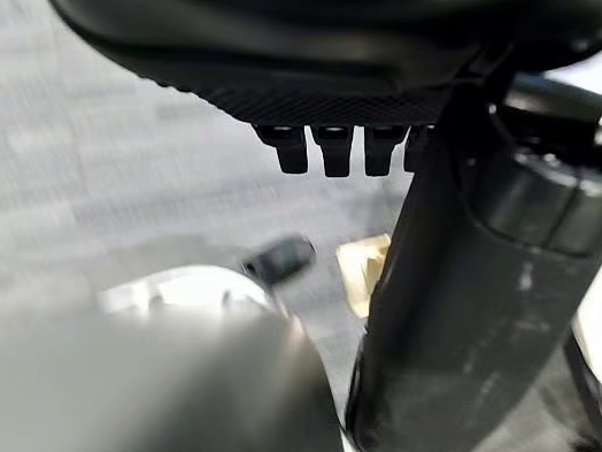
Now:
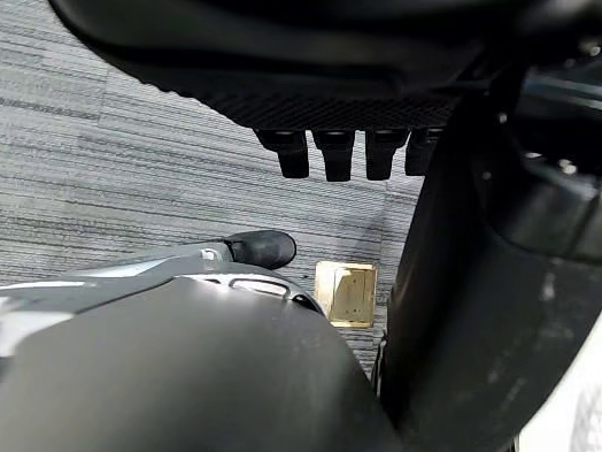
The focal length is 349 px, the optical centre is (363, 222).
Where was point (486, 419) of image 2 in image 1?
on the gripper
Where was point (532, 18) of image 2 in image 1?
on the gripper
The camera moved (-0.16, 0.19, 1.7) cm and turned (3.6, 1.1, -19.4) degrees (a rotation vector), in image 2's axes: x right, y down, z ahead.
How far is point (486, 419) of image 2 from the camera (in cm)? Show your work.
Same point in image 1: it moves with the camera, so can't triangulate
Estimated depth ≈ 6.7 cm
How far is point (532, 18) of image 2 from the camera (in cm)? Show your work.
Same point in image 1: it moves with the camera, so can't triangulate
Estimated depth ≈ 4.4 cm
